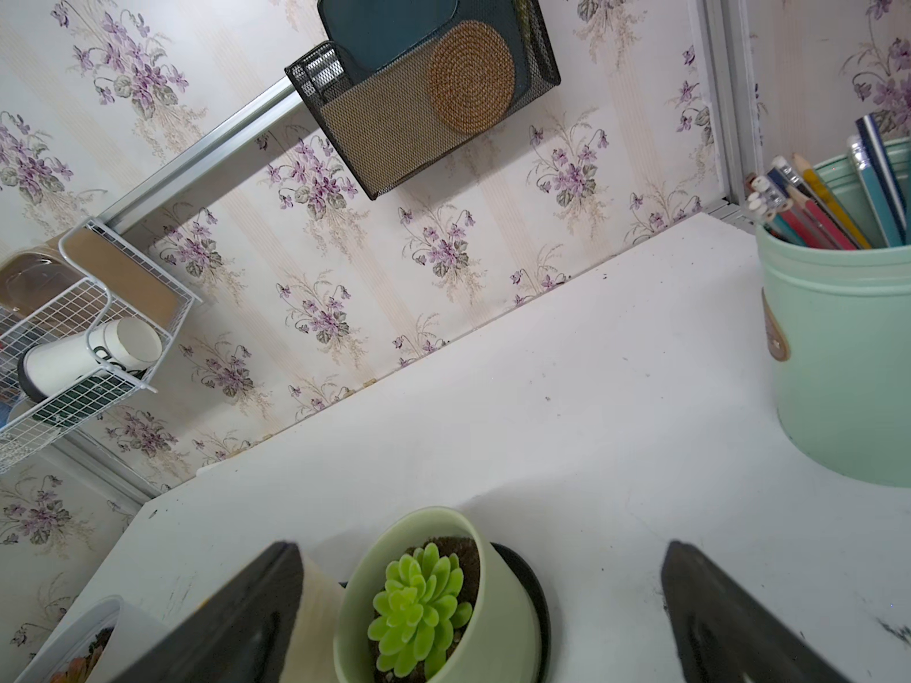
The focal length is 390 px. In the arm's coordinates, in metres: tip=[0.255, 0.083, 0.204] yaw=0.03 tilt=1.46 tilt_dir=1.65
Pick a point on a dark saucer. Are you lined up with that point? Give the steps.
Dark saucer: at (537, 598)
Spot straight below the gripper: below the image
Error right in the image: about -0.044 m
Error up in the image: about 0.081 m
Image right, in the arm's axes = (cos(yaw), sin(yaw)) = (cos(0.03), sin(0.03)) = (1.000, 0.030)
Image up, in the arm's axes = (-sin(yaw), cos(yaw)) = (-0.030, 1.000)
Move = error right * image right + error up * image up = -0.044 * (1.000, 0.030) + 0.081 * (-0.030, 1.000) = (-0.046, 0.080) m
Target = tip + move = (0.255, 0.083) + (-0.046, 0.080) = (0.209, 0.163) m
Distance to move = sqrt((-0.046)^2 + 0.080^2) = 0.092 m
Lined up (within 0.02 m)? 0.092 >= 0.02, so no
